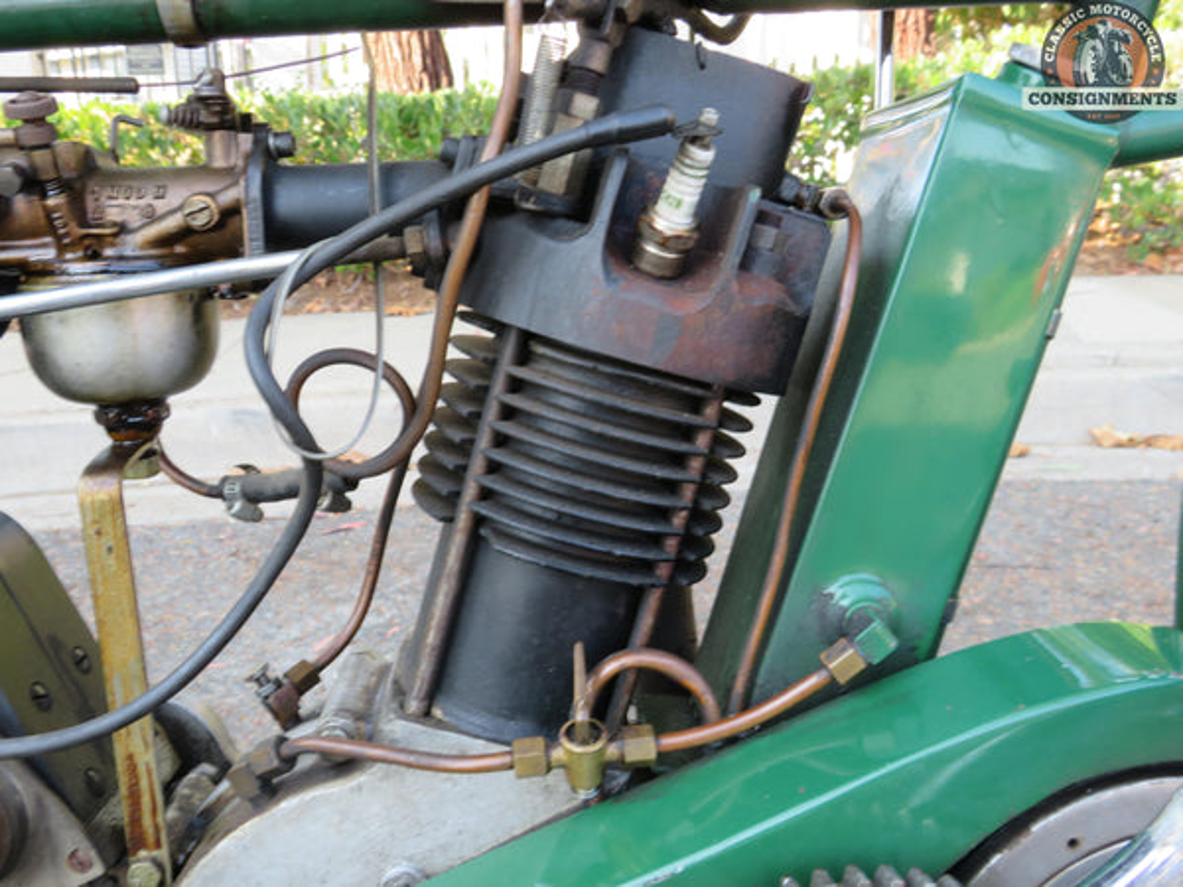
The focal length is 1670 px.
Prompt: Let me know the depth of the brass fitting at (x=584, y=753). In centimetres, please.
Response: 57.5

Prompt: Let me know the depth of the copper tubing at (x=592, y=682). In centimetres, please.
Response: 58.7

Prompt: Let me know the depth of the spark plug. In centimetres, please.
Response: 55.9

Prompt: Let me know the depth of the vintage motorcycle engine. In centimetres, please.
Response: 57.7

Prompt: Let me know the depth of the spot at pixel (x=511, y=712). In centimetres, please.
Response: 62.2

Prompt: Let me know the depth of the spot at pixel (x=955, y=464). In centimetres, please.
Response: 59.8

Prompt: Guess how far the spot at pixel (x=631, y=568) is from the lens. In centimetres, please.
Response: 60.8

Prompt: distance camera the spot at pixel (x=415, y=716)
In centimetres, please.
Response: 62.3

